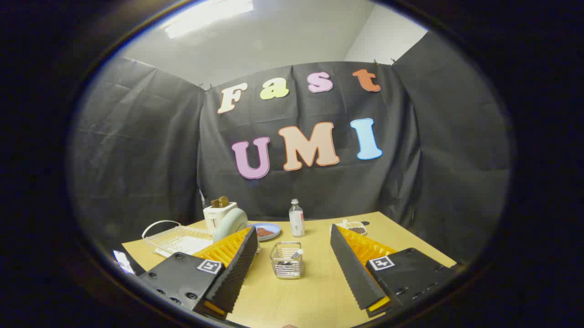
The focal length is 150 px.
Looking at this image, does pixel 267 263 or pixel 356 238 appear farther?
pixel 267 263

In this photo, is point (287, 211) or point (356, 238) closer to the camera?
point (356, 238)

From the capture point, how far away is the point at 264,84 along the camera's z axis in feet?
3.391

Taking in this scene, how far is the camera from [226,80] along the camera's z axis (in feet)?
3.594

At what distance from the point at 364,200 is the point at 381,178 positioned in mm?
176

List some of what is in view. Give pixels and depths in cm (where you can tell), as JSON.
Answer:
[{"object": "white toaster", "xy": [216, 215], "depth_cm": 56.2}, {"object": "clear bottle", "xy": [296, 217]}, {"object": "small wire basket", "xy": [286, 260]}, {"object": "small clear container", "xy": [355, 228]}, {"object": "white wire dish rack", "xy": [175, 237]}, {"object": "table", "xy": [319, 291]}]

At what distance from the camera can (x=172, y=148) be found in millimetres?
795

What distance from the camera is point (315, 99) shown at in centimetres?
94.3

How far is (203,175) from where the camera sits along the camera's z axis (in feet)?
3.368

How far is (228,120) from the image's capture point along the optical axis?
41.41 inches

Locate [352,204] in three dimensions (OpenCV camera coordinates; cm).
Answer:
(34.2, 24.0, 83.3)

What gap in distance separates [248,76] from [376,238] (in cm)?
161.9

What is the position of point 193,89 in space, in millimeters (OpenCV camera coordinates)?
(-957, -869, 939)

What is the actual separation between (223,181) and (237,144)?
13.09 inches

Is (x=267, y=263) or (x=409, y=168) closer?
(x=267, y=263)

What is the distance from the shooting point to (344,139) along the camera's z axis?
0.882 m

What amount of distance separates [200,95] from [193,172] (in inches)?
33.27

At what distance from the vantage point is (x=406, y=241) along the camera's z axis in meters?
0.371
